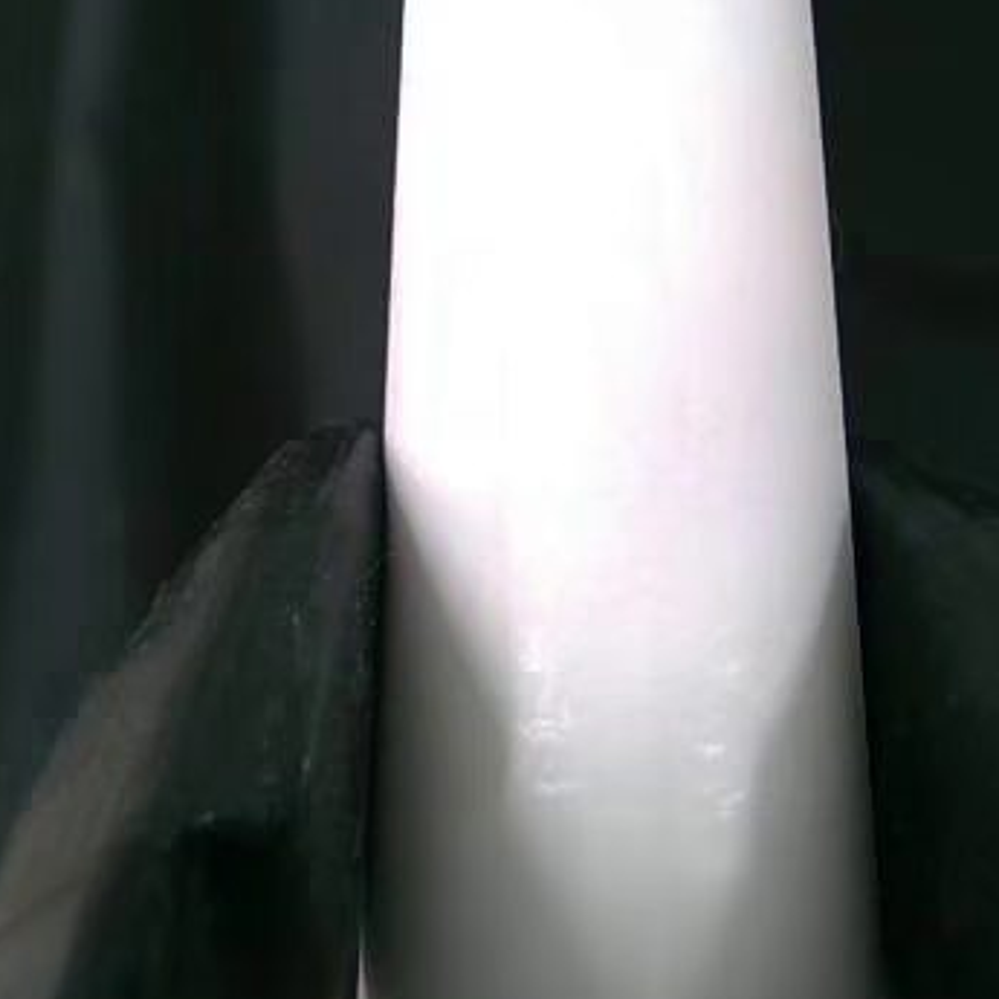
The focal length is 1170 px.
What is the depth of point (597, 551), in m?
0.07
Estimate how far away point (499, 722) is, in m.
0.07
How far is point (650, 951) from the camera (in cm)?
6.7
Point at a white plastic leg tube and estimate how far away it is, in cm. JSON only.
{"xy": [621, 884], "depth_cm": 6.8}
